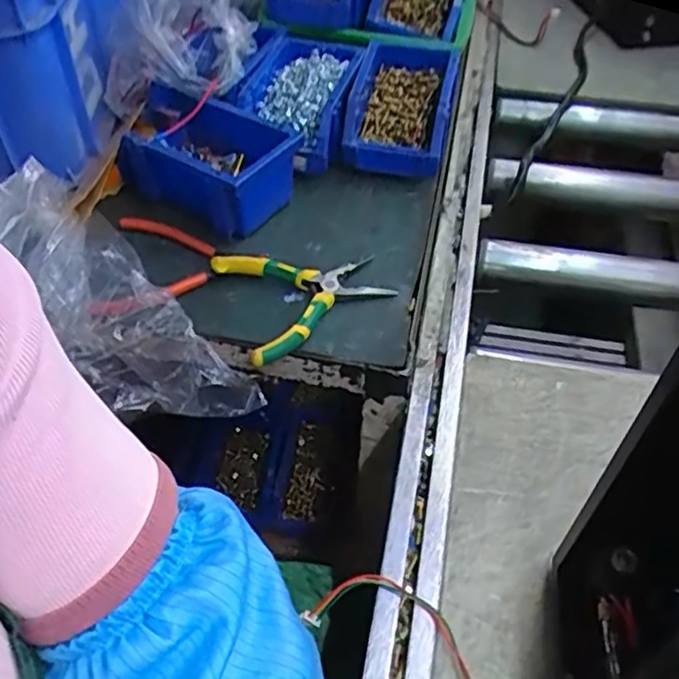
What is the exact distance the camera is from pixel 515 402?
0.522 metres

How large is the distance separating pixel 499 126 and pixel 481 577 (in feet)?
2.183

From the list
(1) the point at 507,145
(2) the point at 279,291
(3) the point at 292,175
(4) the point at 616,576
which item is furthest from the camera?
(1) the point at 507,145

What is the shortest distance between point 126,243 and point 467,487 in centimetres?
35.8

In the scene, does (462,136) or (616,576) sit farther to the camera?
(462,136)

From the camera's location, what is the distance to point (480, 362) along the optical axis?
556 millimetres

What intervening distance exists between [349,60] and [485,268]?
0.269m

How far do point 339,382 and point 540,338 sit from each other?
1.665ft

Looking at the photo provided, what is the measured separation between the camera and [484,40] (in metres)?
0.922

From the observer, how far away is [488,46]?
2.952ft

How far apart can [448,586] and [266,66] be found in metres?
0.544

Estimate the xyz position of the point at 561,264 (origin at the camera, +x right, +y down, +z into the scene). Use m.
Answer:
(0.232, -0.078, 0.681)

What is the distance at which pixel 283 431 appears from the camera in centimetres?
90.2

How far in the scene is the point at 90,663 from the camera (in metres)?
0.238

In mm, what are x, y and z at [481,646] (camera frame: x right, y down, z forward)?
(87, 190, 402)

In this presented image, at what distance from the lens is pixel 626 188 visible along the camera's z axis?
0.832 m

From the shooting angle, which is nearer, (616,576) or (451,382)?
(616,576)

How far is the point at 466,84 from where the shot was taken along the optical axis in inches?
34.39

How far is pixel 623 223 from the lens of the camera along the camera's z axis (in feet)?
2.626

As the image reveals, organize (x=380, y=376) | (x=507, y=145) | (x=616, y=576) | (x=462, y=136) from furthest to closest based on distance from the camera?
1. (x=507, y=145)
2. (x=462, y=136)
3. (x=380, y=376)
4. (x=616, y=576)

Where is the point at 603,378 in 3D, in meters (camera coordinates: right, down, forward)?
(0.224, 0.033, 0.552)

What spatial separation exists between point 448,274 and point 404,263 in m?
0.053

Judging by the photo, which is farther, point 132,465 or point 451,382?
point 451,382
